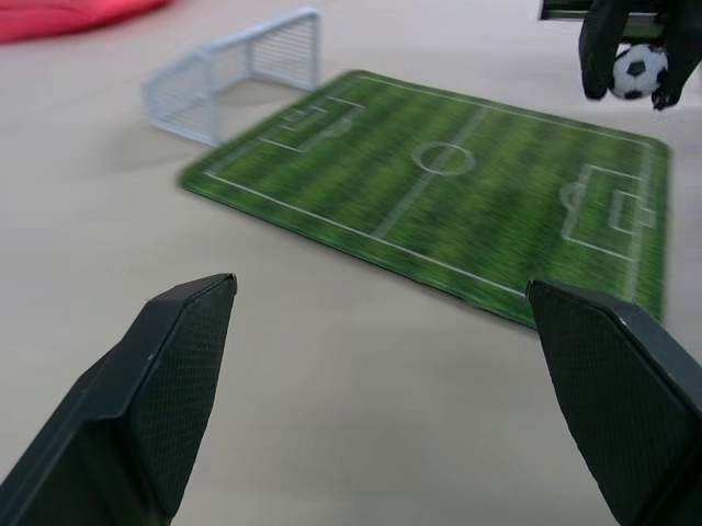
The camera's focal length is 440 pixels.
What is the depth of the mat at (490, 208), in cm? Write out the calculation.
True size ~ 23.4 cm
Opposite edges: (220, 147), (666, 249)
Size in pixels = sqrt((666 - 220)**2 + (249 - 147)**2) = 458 px
Depth = focal length * true size / size in pixels = 440 * 23.4 / 458 = 22.5 cm
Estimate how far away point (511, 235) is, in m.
0.197
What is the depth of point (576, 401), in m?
0.081
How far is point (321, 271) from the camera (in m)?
0.181
